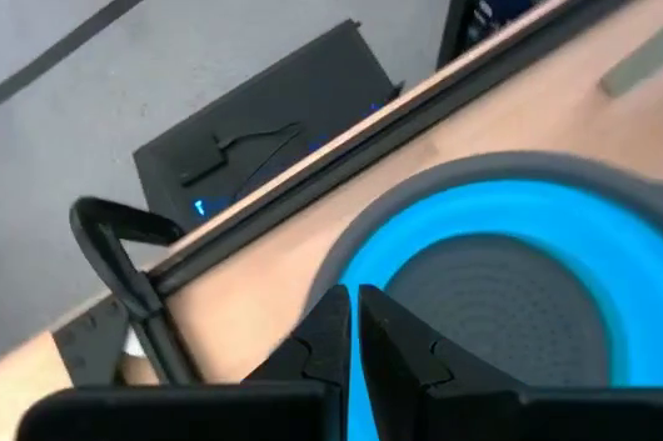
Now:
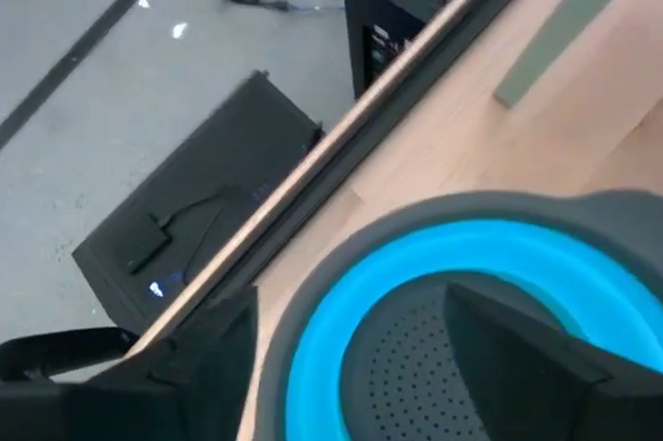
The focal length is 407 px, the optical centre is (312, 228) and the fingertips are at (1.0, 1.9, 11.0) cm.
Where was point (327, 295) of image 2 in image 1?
[380, 229]
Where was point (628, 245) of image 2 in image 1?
out of view
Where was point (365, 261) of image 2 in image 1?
[431, 199]
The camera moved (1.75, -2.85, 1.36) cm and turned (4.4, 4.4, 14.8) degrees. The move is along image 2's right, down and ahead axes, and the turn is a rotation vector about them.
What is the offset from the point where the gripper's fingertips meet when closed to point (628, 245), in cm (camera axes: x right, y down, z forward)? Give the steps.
Match in image 1: out of view, so can't triangulate
Depth ≈ 16.2 cm
Right of the camera ≈ 12.8 cm
Down from the camera ≈ 0.7 cm
From the fingertips = (right, down, depth) − fingertips = (12.8, 0.7, 16.2) − (1.0, 1.9, 11.0) = (11.8, -1.2, 5.2) cm
Would the fingertips close on that exact spot? no
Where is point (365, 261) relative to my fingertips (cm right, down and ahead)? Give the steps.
Match in image 1: (431, 199)
Lens distortion: small
Without the rotation = (431, 199) rotated by (-4.4, -4.4, -14.8) degrees = (391, 205)
Parallax in y = 205 − 261 = -56 px
Pixels from centre = 205 − 228 = -23 px
Depth = (focal length × move down − pixels from centre × move ahead) / parallax = (407 × (-2.85) − (-23) × 1.36) / (-56) = (-1159.95 − (-31.28)) / (-56) = -1128.67 / (-56) = 20.2 cm
Right of the camera = (x − centre x) × depth / focal length = (365 − 312) × 20.2 / 407 = 2.6 cm
Down from the camera = (y − centre y) × depth / focal length = (261 − 228) × 20.2 / 407 = 1.6 cm
From the fingertips = (right, down, depth) − fingertips = (2.6, 1.6, 20.2) − (1.0, 1.9, 11.0) = (1.6, -0.3, 9.2) cm
Would the fingertips close on that exact spot? no
